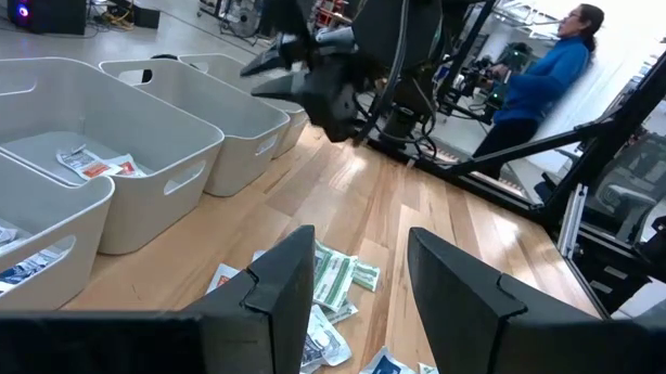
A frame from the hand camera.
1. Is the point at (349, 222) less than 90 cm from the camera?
yep
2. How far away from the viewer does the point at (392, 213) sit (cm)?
roughly 53.2 cm
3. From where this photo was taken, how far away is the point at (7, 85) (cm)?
roughly 31.4 cm
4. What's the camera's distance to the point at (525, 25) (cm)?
roughly 286.3 cm
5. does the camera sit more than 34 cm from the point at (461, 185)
yep
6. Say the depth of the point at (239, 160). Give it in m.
roughly 0.382 m
